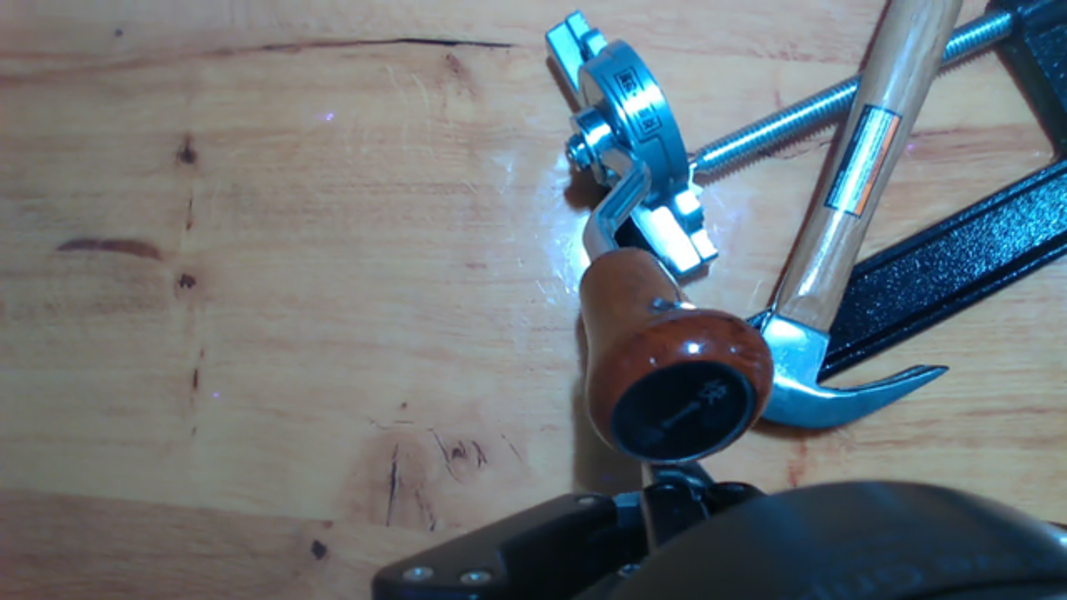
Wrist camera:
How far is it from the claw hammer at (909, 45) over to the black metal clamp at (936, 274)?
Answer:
11.6 centimetres.
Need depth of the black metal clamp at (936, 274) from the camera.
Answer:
39.5 centimetres.
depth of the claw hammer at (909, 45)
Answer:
37.4 centimetres.
